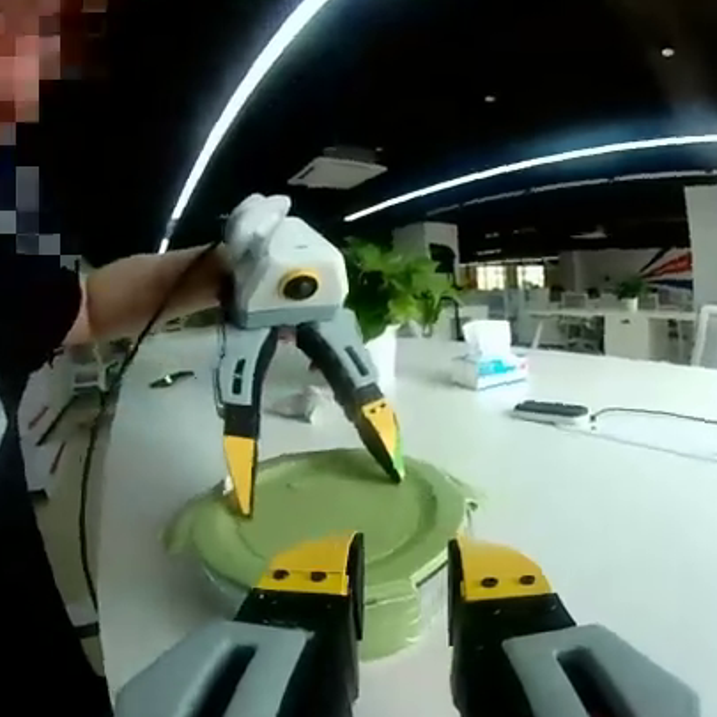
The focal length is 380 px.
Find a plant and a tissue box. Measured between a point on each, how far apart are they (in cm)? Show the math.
Plant: pixel (399, 287), depth ≈ 68.8 cm
Tissue box: pixel (473, 370), depth ≈ 74.2 cm
Offset in the image plane ≈ 21.4 cm
Depth offset = 74.2 - 68.8 = 5.4 cm
Distance = √(offset in the image plane² + depth offset²) = √(21.4² + 5.4²) = 22.1 cm
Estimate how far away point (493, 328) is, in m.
0.804
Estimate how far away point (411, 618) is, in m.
0.153
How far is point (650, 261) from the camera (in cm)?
460.1
